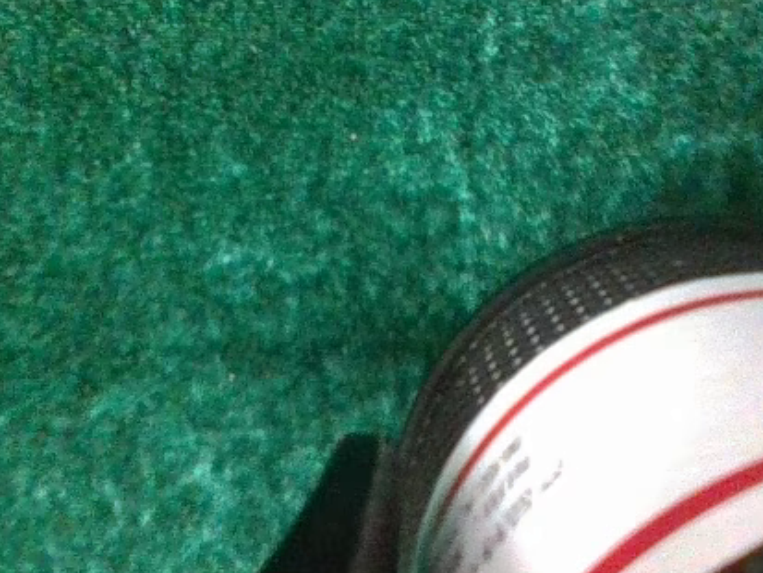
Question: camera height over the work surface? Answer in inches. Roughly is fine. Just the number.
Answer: 8

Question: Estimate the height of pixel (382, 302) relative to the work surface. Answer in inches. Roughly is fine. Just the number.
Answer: 0

